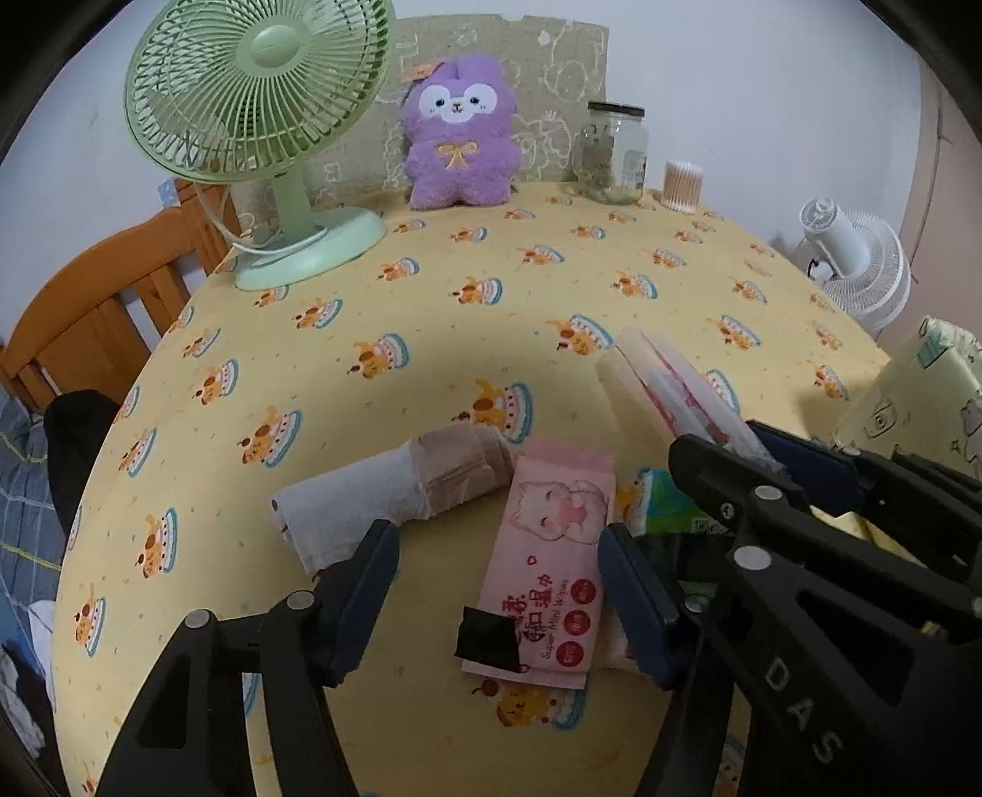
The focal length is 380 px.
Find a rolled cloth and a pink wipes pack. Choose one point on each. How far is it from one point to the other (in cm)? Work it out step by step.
Rolled cloth: at (381, 497), depth ≈ 13.0 cm
Pink wipes pack: at (545, 552), depth ≈ 12.1 cm
Gap across the image ≈ 6.0 cm
Depth gap = 13.0 - 12.1 = 0.9 cm
Distance = sqrt(gap across the image^2 + depth gap^2) = sqrt(6.0^2 + 0.9^2) = 6.1 cm
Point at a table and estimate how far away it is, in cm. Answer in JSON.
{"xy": [429, 343], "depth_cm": 21.2}
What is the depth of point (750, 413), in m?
0.17
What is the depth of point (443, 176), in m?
0.35
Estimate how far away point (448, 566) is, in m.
0.13
